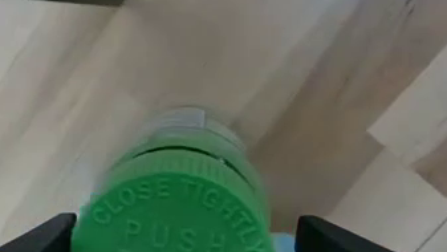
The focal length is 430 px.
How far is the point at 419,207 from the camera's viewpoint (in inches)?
7.67

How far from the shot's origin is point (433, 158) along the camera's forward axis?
192 mm

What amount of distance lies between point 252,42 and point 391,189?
8.6 cm

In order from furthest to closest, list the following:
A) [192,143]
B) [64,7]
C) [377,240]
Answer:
1. [377,240]
2. [64,7]
3. [192,143]

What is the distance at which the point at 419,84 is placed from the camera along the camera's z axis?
187 mm

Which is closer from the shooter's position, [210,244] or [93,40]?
[210,244]

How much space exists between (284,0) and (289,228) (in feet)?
0.315

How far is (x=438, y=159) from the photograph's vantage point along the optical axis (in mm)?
192

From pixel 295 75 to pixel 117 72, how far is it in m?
0.074

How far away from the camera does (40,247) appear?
77mm

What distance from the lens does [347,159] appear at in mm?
190

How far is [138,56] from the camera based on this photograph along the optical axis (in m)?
0.180

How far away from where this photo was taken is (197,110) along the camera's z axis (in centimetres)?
18.3

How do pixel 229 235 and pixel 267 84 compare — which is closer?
pixel 229 235

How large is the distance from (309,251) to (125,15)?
0.402 feet

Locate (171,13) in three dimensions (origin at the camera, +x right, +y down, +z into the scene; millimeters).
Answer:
(-22, -45, 178)

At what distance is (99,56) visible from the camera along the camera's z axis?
0.587ft

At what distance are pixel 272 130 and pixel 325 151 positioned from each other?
0.079ft

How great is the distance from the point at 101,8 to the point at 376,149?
0.421 ft

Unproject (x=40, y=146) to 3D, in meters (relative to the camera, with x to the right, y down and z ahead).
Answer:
(-0.082, 0.009, 0.184)

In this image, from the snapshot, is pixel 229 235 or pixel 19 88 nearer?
pixel 229 235

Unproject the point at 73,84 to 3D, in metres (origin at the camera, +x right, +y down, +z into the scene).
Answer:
(-0.065, -0.018, 0.180)

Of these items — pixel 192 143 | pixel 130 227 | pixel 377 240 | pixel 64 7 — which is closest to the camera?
pixel 130 227
